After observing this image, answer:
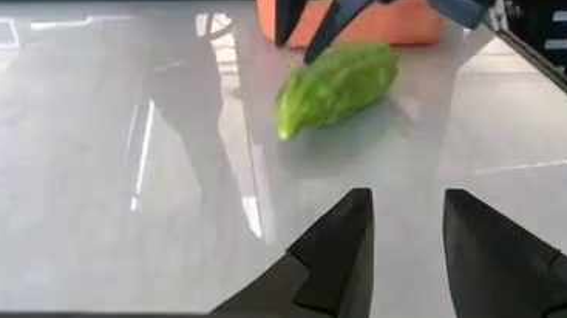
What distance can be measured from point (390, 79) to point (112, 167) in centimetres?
20.6

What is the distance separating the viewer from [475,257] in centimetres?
7.9

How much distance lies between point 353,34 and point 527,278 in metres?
0.410

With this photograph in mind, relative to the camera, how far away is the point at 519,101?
1.303 feet

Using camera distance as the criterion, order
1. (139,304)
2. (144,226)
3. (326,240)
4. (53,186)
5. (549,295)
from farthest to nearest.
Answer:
(53,186) → (144,226) → (139,304) → (326,240) → (549,295)

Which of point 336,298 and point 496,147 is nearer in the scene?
point 336,298

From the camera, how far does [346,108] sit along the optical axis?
355 millimetres

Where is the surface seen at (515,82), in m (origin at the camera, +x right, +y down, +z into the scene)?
(0.211, -0.069, 0.426)

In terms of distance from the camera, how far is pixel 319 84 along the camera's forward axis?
338 mm

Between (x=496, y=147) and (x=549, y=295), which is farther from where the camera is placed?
(x=496, y=147)

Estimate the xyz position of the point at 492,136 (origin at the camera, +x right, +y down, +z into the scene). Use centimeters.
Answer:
(15.5, -1.6, 35.4)

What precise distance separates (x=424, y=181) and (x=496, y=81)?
0.172m

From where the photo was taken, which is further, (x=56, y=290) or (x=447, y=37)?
(x=447, y=37)

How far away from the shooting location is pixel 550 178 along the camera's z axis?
0.314 meters

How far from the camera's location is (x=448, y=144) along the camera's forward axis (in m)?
0.347

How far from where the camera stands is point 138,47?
478 millimetres

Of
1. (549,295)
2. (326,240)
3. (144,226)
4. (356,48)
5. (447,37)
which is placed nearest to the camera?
(549,295)

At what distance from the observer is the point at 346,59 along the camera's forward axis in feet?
1.185

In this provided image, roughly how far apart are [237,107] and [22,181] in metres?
0.145

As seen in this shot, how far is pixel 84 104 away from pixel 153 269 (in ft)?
0.596

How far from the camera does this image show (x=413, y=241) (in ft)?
0.894

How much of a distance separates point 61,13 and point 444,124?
40.5 centimetres

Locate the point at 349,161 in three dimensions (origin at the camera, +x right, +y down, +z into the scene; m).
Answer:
(0.045, 0.001, 0.334)
